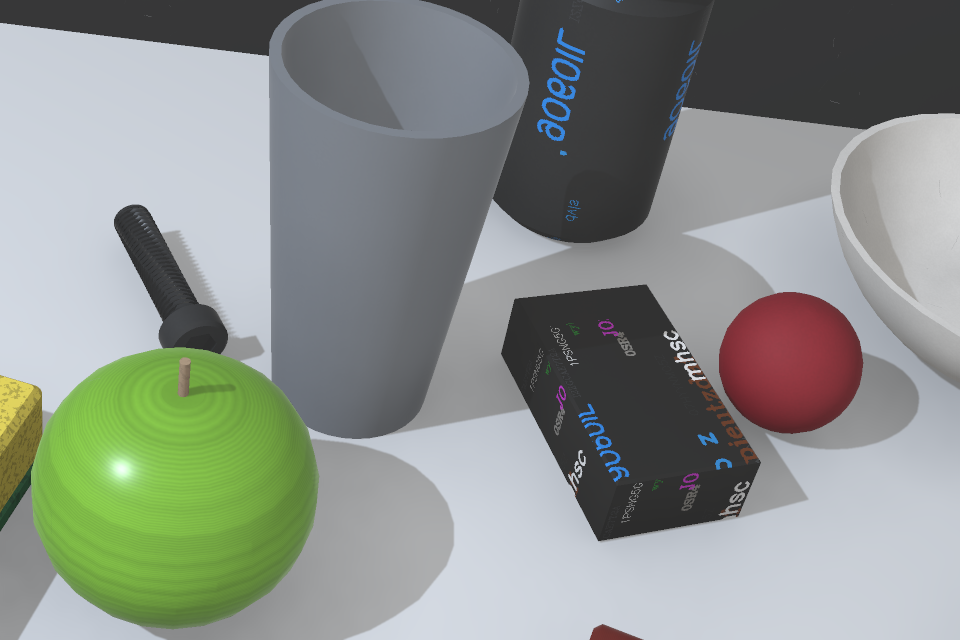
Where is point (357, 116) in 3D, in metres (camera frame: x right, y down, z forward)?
(-0.034, -0.056, 0.421)

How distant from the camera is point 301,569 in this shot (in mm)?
397

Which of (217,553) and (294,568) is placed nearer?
(217,553)

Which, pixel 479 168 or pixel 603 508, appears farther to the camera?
pixel 603 508

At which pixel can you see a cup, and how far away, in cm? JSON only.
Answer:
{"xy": [378, 198], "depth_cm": 37.0}

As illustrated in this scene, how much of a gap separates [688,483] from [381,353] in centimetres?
9.1

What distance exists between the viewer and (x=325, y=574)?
1.304ft

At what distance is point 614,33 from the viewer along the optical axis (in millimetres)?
464

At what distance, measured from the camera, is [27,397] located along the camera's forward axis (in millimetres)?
386

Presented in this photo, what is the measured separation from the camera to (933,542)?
1.460ft

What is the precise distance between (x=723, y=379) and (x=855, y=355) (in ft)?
0.13

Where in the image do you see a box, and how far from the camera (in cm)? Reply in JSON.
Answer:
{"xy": [627, 411], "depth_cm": 42.8}

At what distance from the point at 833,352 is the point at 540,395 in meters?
0.09

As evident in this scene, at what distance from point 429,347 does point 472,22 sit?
8.9cm

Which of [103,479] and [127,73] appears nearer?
[103,479]

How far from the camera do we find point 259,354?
0.46 meters

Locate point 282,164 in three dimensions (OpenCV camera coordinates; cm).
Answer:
(-4.9, -3.9, 38.1)

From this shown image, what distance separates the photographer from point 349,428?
17.03 inches

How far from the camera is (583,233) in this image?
514 millimetres
